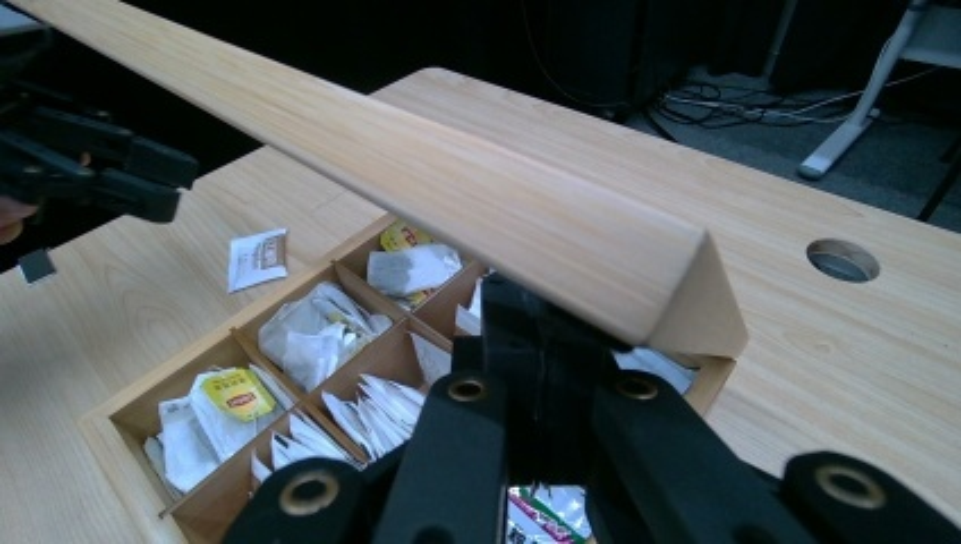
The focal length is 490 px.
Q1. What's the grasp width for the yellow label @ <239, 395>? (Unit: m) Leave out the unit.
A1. 0.023

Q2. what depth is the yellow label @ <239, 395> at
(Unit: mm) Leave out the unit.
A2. 255

